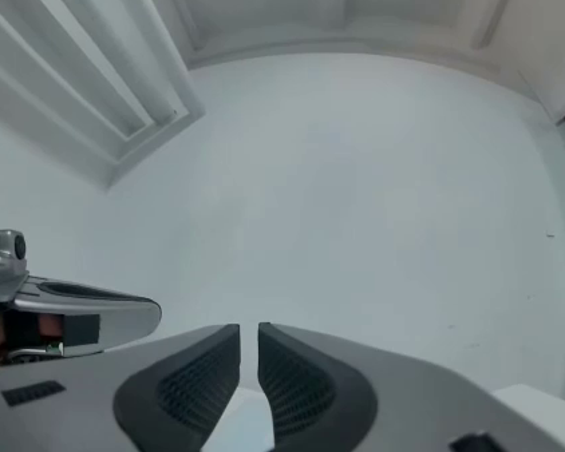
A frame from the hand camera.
Can you tell if the surface at (131, 130) is closer to the camera than the surface at (113, 74)? (yes/no)
no
Can you tell if the surface at (311, 237) is closer to the camera than the surface at (366, 98)? (yes/no)
yes
Can you tell if the surface at (283, 52) is closer to the camera than the surface at (107, 72)? (yes/no)
no
